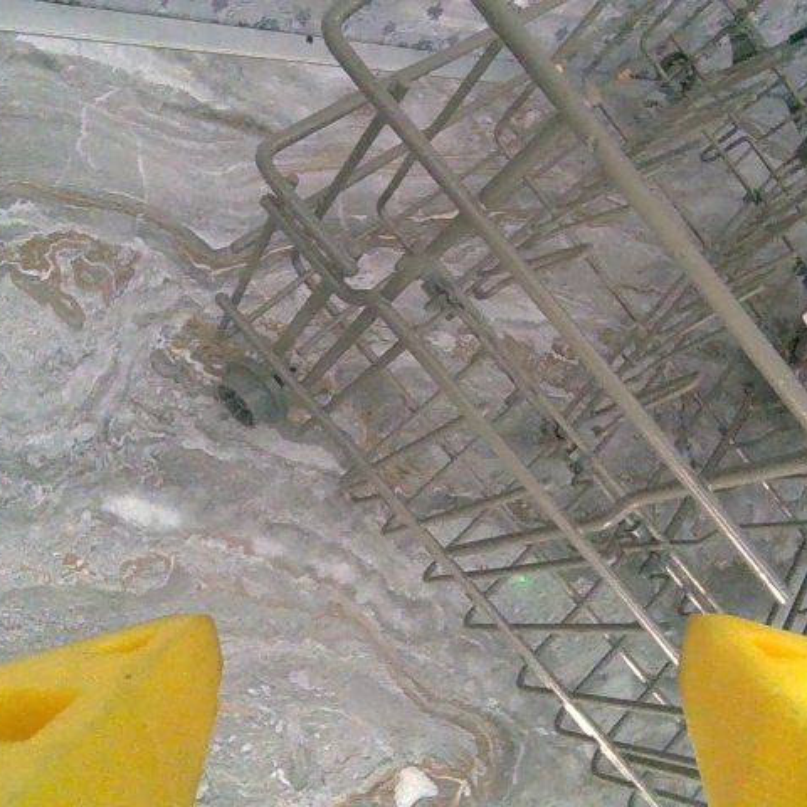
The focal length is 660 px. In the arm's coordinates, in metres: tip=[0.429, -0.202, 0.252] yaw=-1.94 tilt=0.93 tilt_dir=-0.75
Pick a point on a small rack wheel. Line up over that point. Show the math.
Small rack wheel: pixel (253, 397)
Where the gripper would land: (211, 665)
Error right in the image ≈ -0.002 m
Error up in the image ≈ 0.111 m
Image right, in the arm's axes = (cos(yaw), sin(yaw)) = (cos(-1.94), sin(-1.94)) = (-0.361, -0.933)
Image up, in the arm's axes = (-sin(yaw), cos(yaw)) = (0.933, -0.361)
Move = error right × image right + error up × image up = -0.002 × (-0.361, -0.933) + 0.111 × (0.933, -0.361) = (0.104, -0.038) m
Goal = tip + move = (0.429, -0.202) + (0.104, -0.038) = (0.533, -0.240) m
Distance to move = √(0.104² + (-0.038)²) = 0.111 m
Lined up to begin with (within 0.02 m)? 0.111 ≥ 0.02, so no
